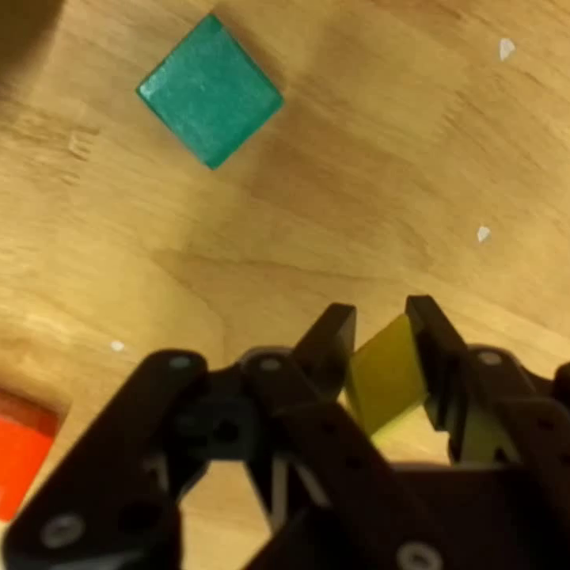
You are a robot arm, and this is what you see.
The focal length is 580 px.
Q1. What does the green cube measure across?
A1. ~3.4 cm.

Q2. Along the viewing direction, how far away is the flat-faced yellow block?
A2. ~15.2 cm.

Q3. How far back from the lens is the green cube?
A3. ~17.8 cm.

